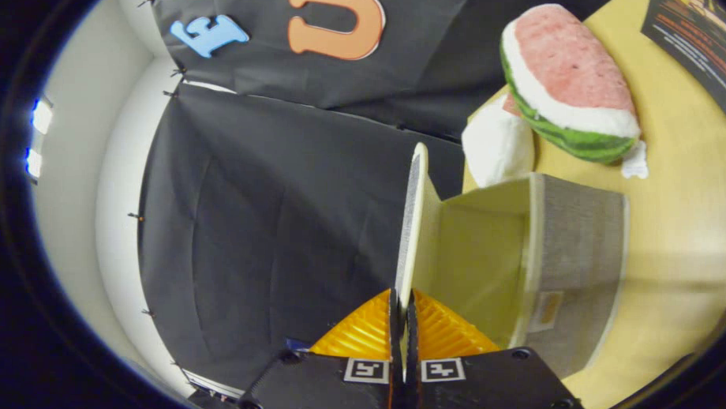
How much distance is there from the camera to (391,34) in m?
0.508

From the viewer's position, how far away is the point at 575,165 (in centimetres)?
28.3

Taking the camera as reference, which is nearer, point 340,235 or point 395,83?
point 395,83

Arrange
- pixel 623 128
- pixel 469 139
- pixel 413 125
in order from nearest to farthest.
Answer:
pixel 623 128, pixel 469 139, pixel 413 125

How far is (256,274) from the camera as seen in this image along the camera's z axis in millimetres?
1029

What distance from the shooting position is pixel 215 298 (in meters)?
0.996

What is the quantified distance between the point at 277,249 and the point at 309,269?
0.166 m

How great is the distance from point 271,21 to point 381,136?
65.9 cm

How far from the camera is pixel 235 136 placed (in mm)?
1020

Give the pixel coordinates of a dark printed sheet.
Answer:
(700,38)

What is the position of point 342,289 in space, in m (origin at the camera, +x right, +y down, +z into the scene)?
(-0.100, 0.422, 1.049)

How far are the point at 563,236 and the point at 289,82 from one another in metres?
1.019

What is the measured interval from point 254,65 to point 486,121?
0.897 m

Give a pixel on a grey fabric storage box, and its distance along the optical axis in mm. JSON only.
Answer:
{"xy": [581, 245], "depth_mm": 151}

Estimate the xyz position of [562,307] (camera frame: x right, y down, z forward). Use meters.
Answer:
(0.154, 0.105, 0.143)

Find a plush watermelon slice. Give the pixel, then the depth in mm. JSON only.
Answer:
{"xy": [568, 86], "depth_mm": 177}

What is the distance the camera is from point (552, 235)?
5.89 inches

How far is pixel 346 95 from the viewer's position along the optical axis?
862 mm

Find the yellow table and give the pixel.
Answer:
(687, 220)

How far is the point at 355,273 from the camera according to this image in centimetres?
104.9

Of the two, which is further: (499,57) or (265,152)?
(265,152)
